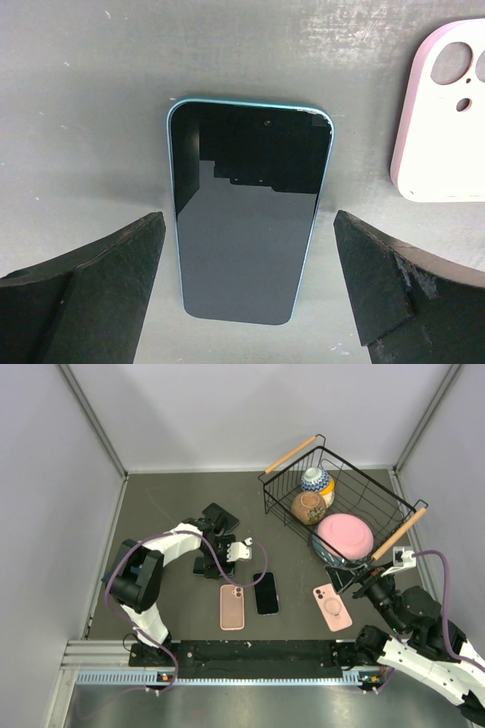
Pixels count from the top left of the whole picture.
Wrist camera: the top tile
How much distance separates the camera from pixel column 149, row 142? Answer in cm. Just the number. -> 14.0
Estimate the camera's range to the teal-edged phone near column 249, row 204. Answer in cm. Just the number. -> 14.7
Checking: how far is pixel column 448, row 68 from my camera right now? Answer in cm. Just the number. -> 11.8
